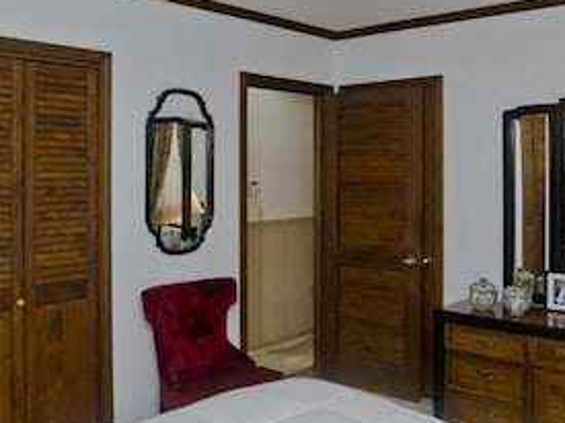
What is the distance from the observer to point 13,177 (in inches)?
123

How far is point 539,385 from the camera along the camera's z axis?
327cm

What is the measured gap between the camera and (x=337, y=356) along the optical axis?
15.4 ft

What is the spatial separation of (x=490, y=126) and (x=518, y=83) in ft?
0.98

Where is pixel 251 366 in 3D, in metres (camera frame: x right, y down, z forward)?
(-0.16, 0.83, 3.63)

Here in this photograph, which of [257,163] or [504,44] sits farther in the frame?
[257,163]

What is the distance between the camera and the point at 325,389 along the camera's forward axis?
2478 mm

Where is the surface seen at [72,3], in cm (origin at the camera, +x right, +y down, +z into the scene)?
(-102, -102, 330)

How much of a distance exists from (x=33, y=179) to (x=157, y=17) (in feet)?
3.68

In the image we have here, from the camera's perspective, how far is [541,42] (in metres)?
3.72

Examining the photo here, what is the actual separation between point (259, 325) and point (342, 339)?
1046 millimetres

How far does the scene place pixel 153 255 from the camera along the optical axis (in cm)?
367

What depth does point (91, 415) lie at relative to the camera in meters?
3.44

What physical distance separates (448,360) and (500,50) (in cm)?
182

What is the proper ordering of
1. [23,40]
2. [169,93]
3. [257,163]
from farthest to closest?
1. [257,163]
2. [169,93]
3. [23,40]

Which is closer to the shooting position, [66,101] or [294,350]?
[66,101]

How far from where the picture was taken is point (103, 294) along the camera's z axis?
344 cm

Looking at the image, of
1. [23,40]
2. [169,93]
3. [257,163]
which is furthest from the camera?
[257,163]

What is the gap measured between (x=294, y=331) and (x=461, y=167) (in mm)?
2435

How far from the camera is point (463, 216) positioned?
161 inches

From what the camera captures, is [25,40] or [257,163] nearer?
[25,40]

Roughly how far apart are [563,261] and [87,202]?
2.54 meters

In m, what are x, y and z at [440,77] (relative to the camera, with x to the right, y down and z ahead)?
(1.00, -0.84, 4.15)
